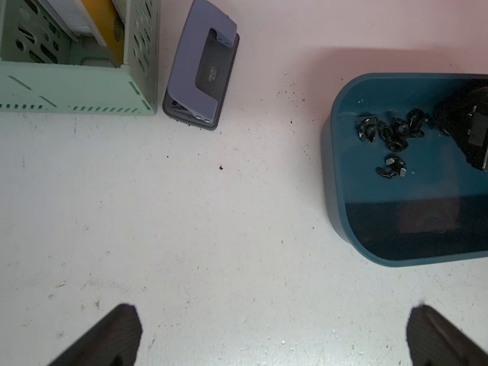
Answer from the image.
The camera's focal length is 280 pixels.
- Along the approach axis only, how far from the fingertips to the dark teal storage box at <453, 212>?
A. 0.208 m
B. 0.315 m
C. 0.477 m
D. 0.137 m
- A.
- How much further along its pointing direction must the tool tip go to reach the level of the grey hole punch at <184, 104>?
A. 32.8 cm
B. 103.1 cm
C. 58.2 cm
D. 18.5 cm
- D.
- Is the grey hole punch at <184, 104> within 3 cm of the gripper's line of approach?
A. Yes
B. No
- B.
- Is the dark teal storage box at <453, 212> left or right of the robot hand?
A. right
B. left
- A.
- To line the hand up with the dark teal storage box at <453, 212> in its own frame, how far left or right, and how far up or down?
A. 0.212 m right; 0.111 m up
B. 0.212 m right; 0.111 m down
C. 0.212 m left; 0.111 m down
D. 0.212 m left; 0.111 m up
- B.
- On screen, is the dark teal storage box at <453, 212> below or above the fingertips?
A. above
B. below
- A.
